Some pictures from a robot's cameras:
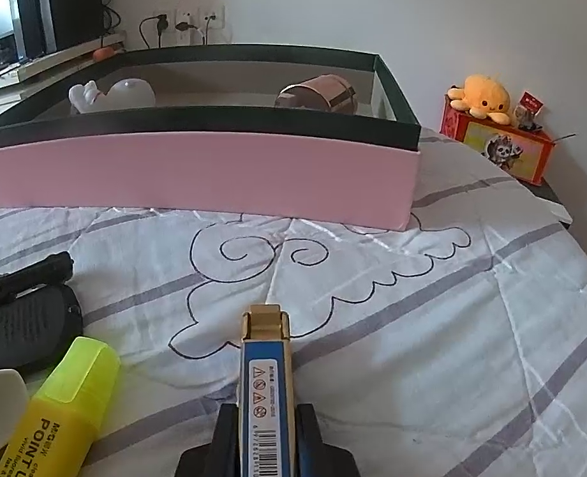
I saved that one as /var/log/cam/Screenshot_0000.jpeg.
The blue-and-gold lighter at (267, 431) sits 9cm from the camera.
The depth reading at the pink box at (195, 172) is 20cm.
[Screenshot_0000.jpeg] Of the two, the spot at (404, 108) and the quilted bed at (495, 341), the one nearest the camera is the quilted bed at (495, 341).
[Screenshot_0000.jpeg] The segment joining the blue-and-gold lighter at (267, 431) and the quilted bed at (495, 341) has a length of 10cm.
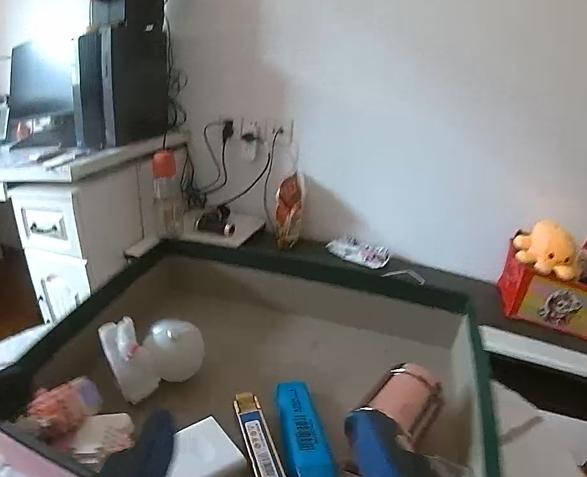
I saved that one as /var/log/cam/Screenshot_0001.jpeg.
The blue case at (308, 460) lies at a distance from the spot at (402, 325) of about 16cm.
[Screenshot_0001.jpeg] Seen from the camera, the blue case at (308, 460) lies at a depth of 19cm.
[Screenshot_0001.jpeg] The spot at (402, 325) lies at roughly 32cm from the camera.
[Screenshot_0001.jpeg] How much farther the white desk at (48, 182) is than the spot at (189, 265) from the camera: 56cm.
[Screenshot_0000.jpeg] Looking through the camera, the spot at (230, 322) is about 15cm away.
